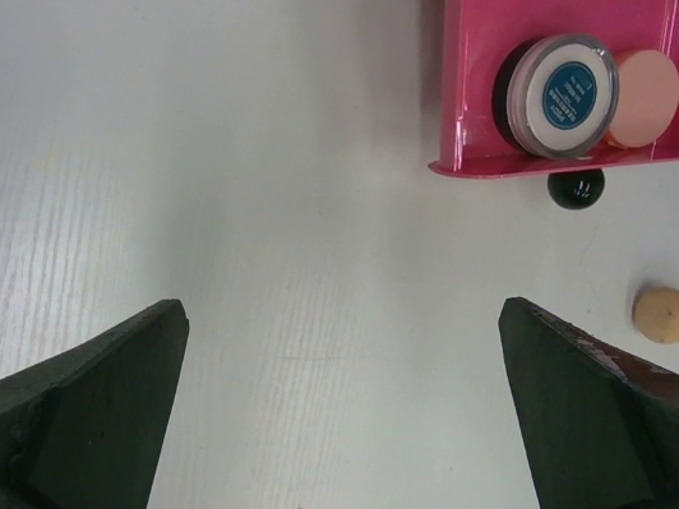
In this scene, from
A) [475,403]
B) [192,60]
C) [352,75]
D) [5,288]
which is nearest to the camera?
[5,288]

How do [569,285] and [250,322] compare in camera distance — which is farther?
[569,285]

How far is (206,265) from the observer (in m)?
0.29

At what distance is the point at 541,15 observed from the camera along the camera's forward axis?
28.6 centimetres

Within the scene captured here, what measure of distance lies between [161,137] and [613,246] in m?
0.30

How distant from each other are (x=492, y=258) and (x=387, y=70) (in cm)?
13.4

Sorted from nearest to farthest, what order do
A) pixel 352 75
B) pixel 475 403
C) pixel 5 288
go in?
pixel 5 288 < pixel 352 75 < pixel 475 403

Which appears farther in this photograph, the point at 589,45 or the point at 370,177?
the point at 370,177

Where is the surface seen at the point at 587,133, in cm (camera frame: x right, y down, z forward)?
(13.4, -6.5, 29.2)

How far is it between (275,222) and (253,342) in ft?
0.22

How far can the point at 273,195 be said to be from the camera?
11.96 inches

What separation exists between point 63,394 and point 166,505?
24.2 centimetres

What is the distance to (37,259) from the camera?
26.9 centimetres

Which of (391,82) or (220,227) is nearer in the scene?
(220,227)

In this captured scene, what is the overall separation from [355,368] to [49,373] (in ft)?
0.80

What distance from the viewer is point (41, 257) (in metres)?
0.27

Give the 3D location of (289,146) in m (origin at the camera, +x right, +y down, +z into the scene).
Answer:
(-0.028, -0.060, 0.305)

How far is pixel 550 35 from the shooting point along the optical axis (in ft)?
0.91

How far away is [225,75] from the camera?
29.2 cm

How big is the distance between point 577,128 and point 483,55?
6.4 cm

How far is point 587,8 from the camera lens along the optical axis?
293 mm

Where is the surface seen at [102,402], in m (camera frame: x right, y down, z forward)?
(-0.042, 0.026, 0.099)

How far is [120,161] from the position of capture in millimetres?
278
